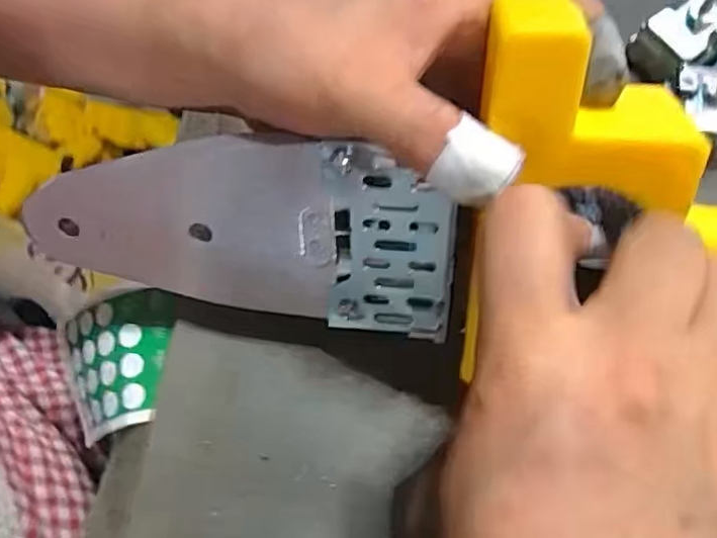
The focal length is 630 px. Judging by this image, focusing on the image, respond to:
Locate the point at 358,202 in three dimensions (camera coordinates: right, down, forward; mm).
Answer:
(0, -22, 214)

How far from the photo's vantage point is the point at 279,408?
247mm

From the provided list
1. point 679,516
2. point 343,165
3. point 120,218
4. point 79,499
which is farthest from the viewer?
point 79,499

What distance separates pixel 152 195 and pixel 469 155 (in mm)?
116

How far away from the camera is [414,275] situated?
22.7 cm

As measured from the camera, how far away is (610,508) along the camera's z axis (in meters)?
0.119

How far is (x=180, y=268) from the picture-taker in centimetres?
23.7

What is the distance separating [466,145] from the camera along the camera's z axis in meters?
0.171

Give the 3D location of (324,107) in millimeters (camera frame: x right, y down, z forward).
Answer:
(-10, -47, 185)

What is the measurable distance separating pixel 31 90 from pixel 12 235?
0.561 metres

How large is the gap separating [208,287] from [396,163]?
0.293 ft

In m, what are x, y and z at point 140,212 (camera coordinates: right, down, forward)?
(-0.080, -0.020, 0.227)

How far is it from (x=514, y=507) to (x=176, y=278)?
15.7 cm

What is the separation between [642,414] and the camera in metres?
0.121

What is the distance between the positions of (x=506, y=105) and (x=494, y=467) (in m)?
0.096

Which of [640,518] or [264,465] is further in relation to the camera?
[264,465]

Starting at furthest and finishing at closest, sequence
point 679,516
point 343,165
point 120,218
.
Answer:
point 120,218 → point 343,165 → point 679,516

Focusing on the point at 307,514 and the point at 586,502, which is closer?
the point at 586,502

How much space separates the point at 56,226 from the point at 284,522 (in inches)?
5.52

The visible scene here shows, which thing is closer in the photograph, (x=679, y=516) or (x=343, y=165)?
(x=679, y=516)

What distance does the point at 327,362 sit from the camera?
254 mm

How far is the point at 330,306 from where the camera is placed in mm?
240

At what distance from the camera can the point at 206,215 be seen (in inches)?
8.81
